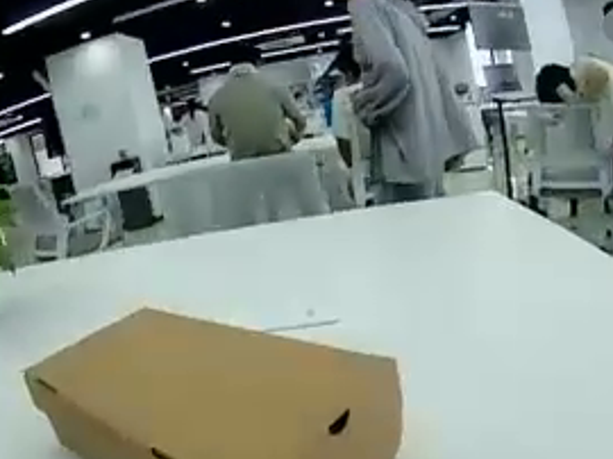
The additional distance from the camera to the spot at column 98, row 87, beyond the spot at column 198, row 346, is 194.9 inches.
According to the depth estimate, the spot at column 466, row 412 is 15.3 inches from the camera.
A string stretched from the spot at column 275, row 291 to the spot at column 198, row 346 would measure 14.2 inches.
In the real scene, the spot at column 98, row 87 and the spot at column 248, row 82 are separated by 135.0 inches, point to point.
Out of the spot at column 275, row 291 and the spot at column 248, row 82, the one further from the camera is the spot at column 248, row 82.
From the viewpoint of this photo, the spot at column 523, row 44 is 133.5 inches away.
